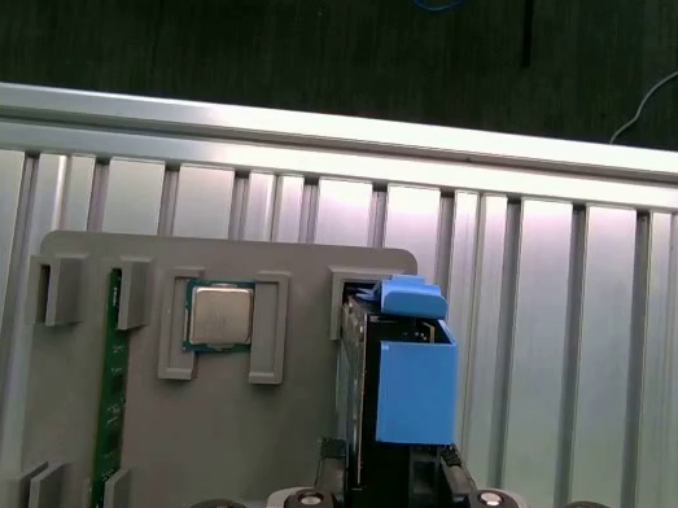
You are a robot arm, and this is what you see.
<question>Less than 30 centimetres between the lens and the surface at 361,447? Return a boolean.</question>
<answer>True</answer>
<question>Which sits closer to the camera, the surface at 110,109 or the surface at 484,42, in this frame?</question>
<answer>The surface at 110,109.</answer>
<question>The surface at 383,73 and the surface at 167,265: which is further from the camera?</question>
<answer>The surface at 383,73 is farther.</answer>
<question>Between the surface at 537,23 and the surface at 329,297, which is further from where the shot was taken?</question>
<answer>It's the surface at 537,23.</answer>
